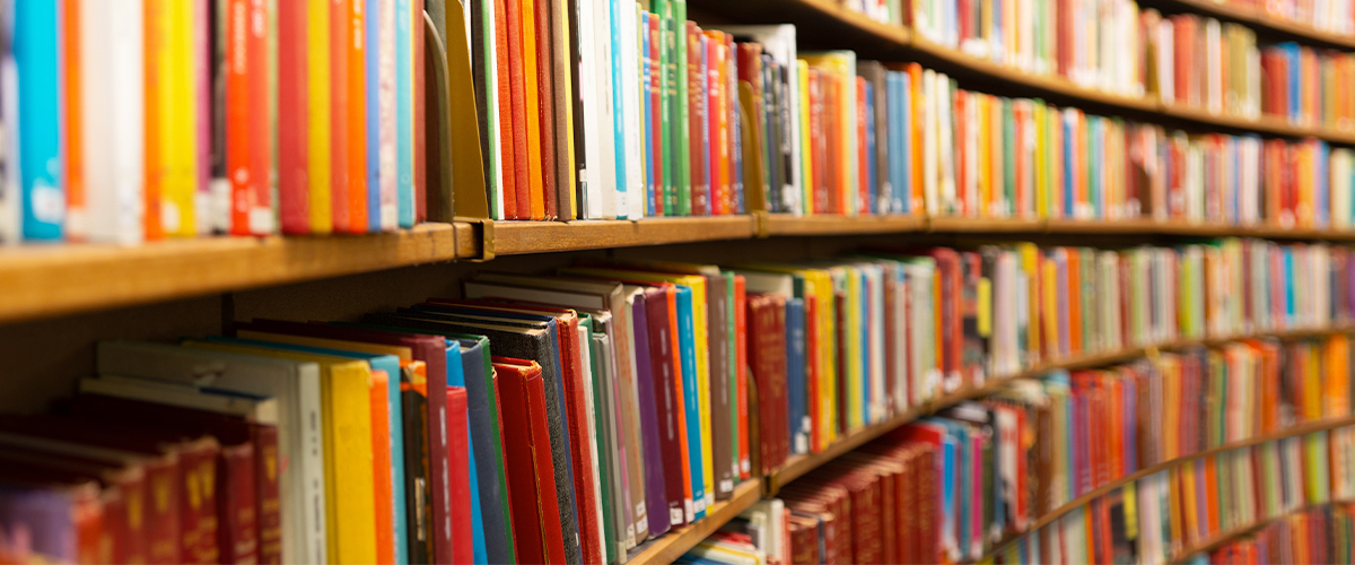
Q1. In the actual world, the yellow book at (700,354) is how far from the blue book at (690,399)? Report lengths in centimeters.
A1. 4.4 cm.

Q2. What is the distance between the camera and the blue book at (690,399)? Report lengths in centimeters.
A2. 101.9 cm.

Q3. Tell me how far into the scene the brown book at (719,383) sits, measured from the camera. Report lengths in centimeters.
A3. 106.4 cm.

